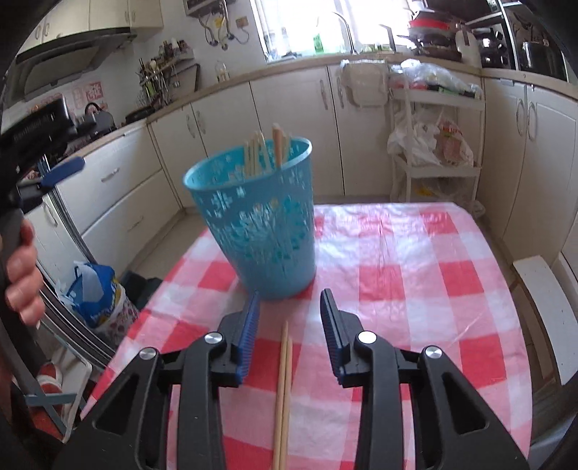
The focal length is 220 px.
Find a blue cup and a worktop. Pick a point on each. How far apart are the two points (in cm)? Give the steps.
Blue cup: pixel (256, 220), depth ≈ 17.8 cm
Worktop: pixel (415, 274), depth ≈ 24.2 cm
Offset in the image plane ≈ 19.0 cm
Depth offset = 24.2 − 17.8 = 6.4 cm
Distance = √(offset in the image plane² + depth offset²) = √(19.0² + 6.4²) = 20.0 cm
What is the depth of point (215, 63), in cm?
117.4
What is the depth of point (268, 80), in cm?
82.3
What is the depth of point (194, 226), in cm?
135.0
